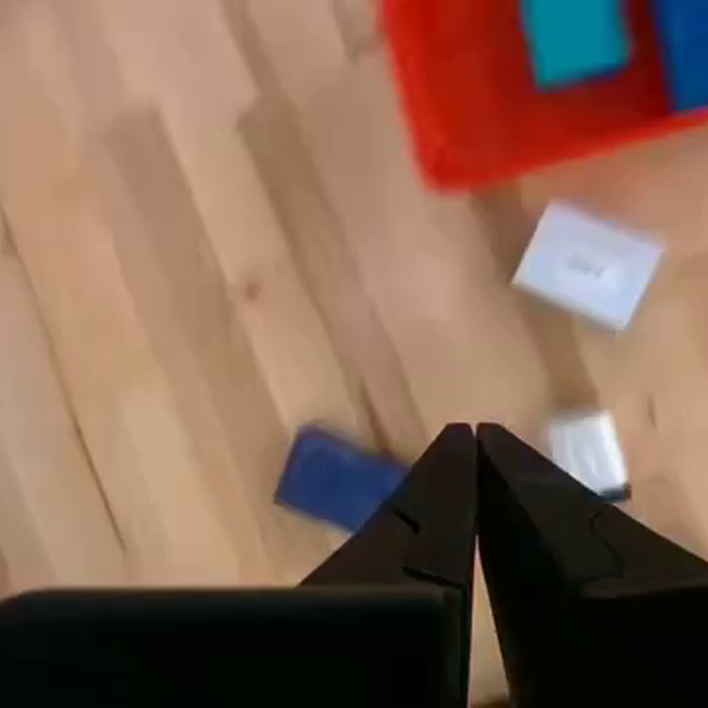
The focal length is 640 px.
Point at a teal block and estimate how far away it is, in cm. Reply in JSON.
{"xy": [573, 28], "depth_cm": 22.9}
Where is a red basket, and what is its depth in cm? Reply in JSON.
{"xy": [494, 128], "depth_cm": 26.3}
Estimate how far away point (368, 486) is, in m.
0.272
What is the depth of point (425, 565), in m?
0.061
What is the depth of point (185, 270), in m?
0.290
